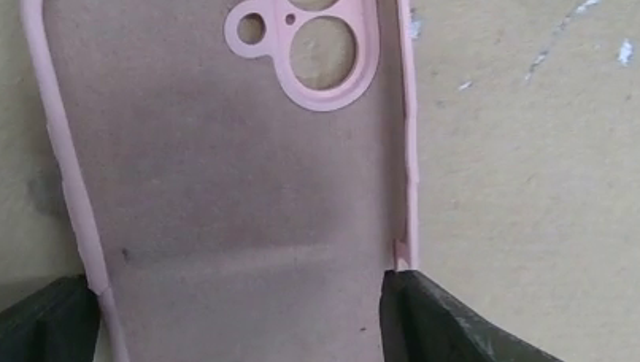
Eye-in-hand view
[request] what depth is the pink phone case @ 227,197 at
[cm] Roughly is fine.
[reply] About 15 cm.
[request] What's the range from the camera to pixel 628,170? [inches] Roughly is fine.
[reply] About 8 in.
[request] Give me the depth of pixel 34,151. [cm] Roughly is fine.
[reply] About 13 cm.
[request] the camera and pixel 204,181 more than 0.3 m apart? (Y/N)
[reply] N.
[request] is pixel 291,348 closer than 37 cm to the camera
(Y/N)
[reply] Y.
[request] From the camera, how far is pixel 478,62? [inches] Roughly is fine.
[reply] About 7 in.
